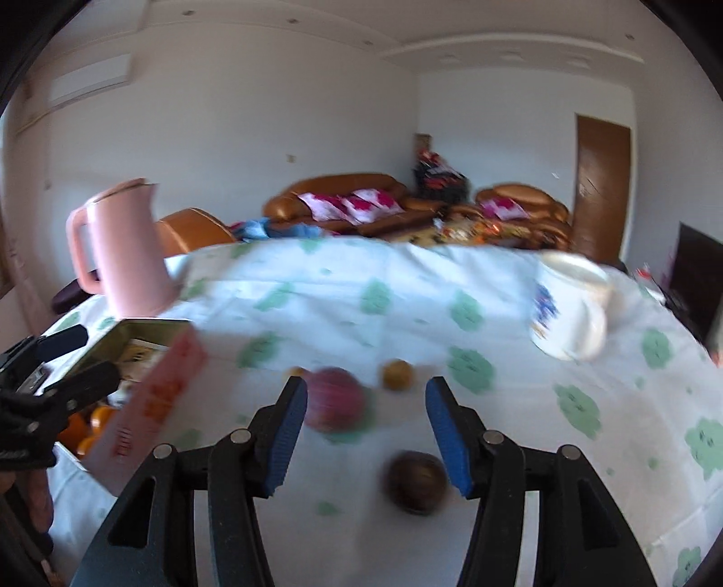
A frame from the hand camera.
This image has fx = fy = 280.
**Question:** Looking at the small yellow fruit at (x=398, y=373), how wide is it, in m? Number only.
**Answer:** 0.028

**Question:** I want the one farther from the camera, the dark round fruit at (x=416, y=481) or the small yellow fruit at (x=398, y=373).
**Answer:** small yellow fruit

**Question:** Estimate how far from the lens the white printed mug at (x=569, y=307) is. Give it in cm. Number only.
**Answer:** 22.0

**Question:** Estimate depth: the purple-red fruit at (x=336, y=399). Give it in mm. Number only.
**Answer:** 175

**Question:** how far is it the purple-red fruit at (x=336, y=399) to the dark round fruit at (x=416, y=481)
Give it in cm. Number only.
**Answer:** 7.4

